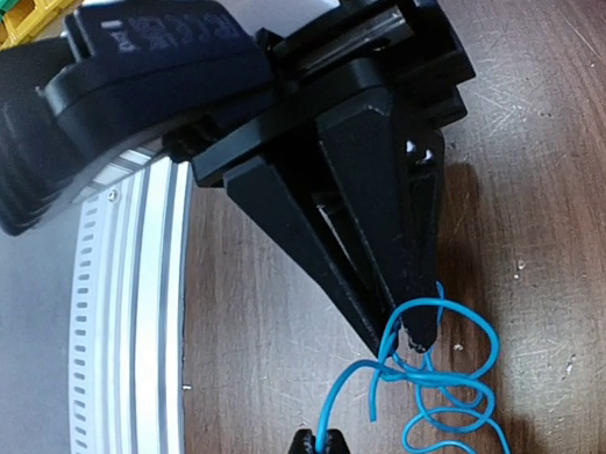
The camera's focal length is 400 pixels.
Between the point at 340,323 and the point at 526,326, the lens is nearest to the point at 526,326.
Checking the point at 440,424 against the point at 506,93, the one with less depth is the point at 440,424.
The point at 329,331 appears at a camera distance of 18.2 cm.
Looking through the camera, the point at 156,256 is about 24.7 cm away.
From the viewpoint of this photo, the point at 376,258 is 10.7 cm away.
